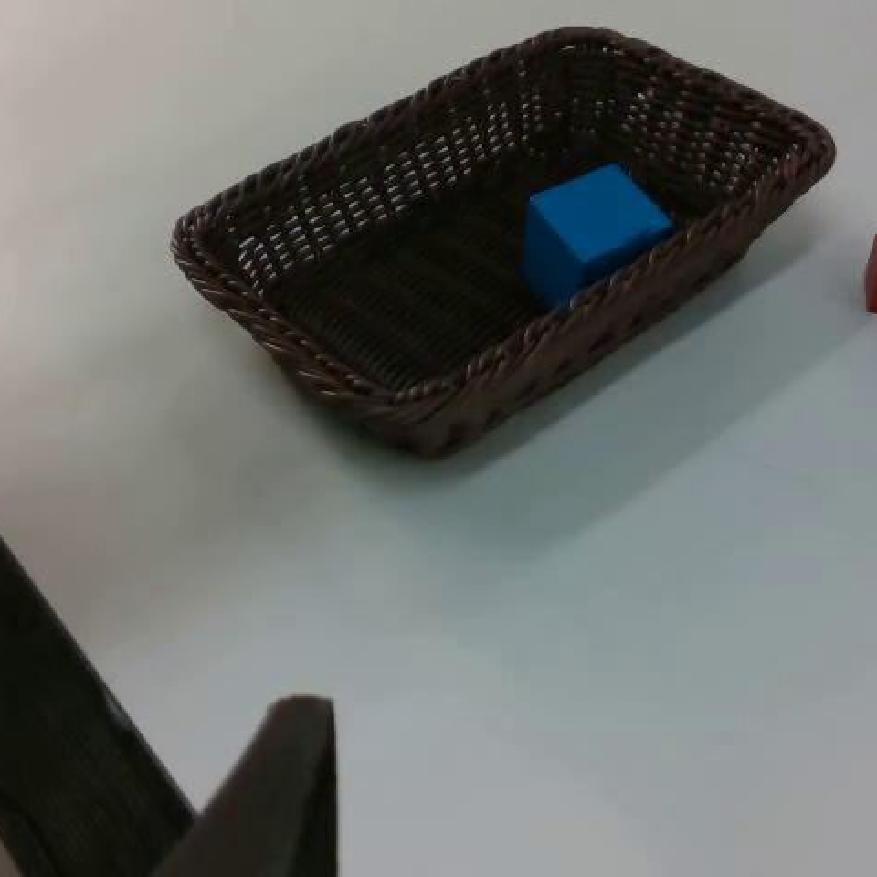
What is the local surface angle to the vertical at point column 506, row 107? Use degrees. 19
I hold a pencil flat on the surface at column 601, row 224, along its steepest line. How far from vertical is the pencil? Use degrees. 87
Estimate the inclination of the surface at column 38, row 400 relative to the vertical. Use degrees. 90
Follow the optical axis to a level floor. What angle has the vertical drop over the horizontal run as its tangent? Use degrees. 47
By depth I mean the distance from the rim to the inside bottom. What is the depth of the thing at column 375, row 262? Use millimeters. 62
